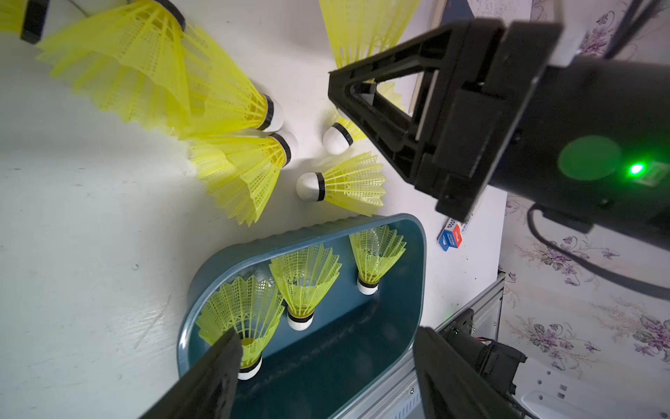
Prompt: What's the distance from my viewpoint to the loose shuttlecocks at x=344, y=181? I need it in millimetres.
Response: 222 millimetres

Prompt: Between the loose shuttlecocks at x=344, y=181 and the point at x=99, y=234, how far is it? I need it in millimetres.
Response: 180 millimetres

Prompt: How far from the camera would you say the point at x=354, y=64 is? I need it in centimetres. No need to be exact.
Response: 13 centimetres

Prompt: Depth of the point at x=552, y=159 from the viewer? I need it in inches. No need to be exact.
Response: 4 inches

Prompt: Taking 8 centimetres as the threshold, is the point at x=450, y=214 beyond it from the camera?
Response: yes

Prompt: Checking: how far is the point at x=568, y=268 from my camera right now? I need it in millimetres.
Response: 568 millimetres

